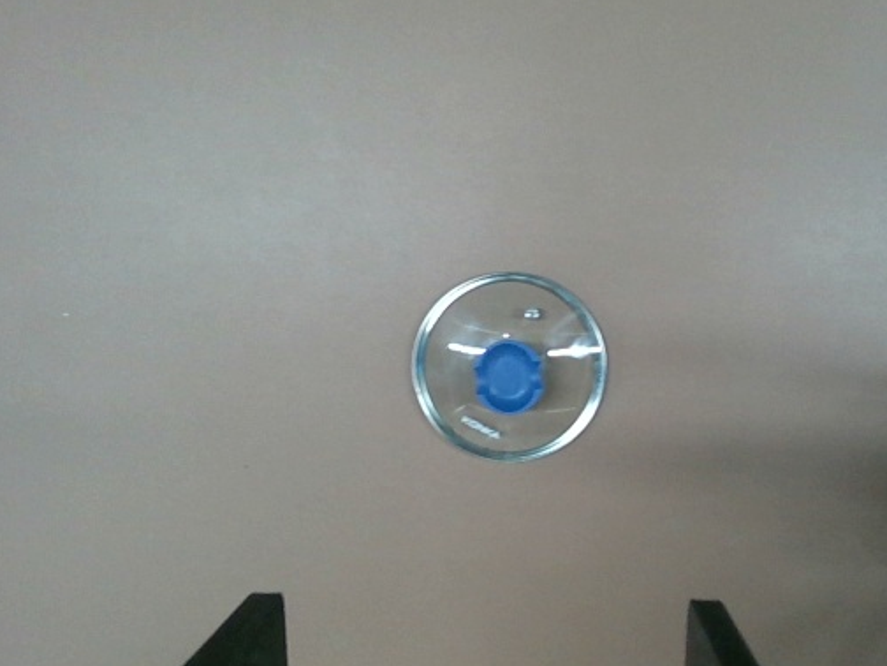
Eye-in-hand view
In its own camera frame, must the tool tip rise or drop to point straight at the blue knob?
Up
Quick check: fingertips to the blue knob, along the approach axis, how far?
Approximately 40.8 centimetres
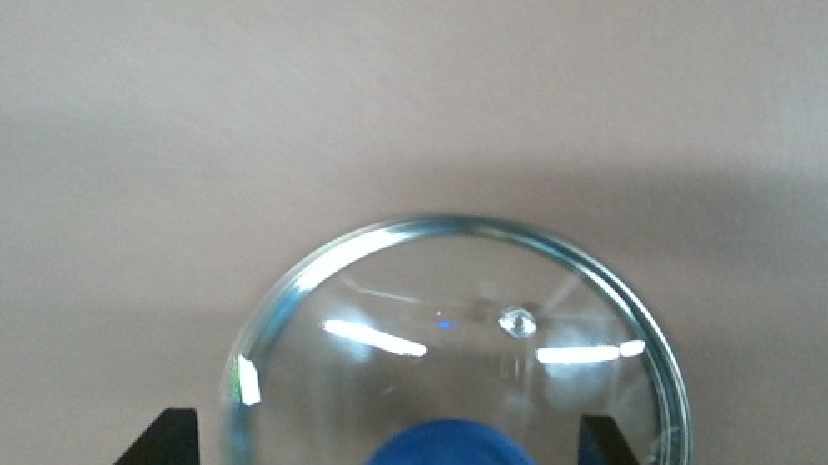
Quick check: fingertips to the lid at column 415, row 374, along the approach axis, how far?
Approximately 8.2 centimetres
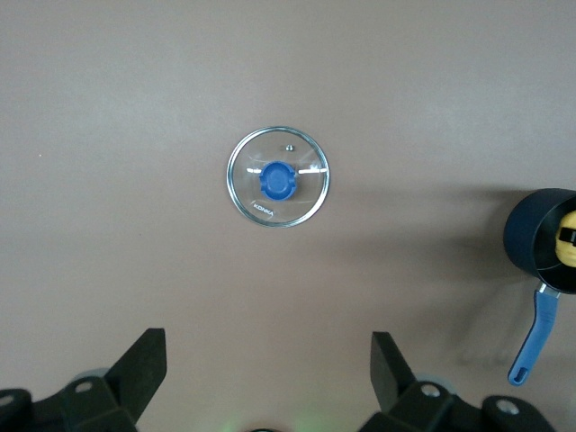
Quick check: fingertips to the blue knob, along the approach axis, how far?
Approximately 39.0 centimetres
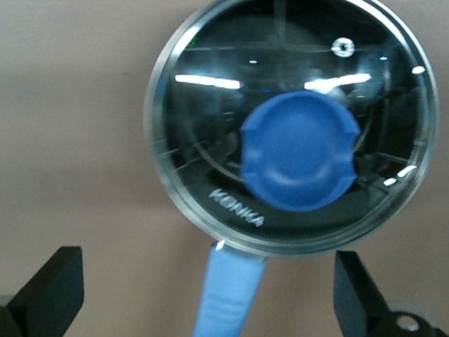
Quick check: fingertips to the lid at column 290, row 119, along the approach axis, how far?
Approximately 5.2 centimetres
